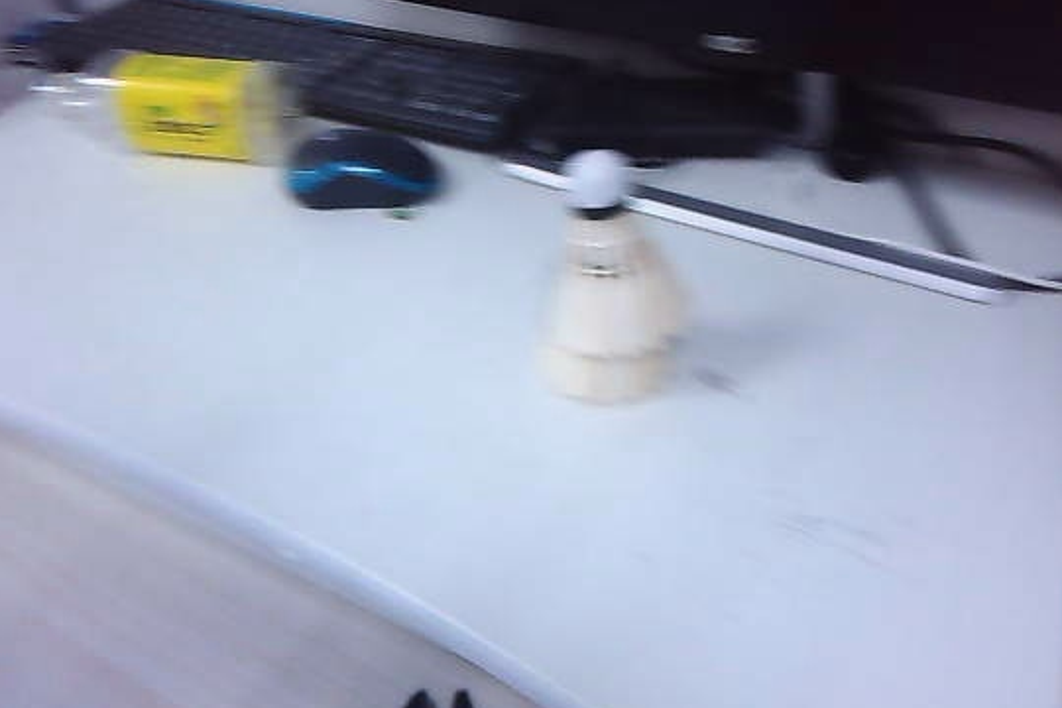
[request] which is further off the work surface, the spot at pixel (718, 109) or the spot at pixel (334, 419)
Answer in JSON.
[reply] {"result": "spot at pixel (718, 109)"}
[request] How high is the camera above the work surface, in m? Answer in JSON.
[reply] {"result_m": 0.280}
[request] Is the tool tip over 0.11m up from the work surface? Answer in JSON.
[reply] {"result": true}
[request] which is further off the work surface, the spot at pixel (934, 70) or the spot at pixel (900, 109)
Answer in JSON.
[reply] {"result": "spot at pixel (934, 70)"}
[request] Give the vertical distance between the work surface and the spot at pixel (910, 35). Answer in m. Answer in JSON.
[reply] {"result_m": 0.110}
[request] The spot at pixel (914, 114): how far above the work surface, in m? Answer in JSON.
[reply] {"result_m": 0.028}
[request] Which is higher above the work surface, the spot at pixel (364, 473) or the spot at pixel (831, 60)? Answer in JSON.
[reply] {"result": "spot at pixel (831, 60)"}
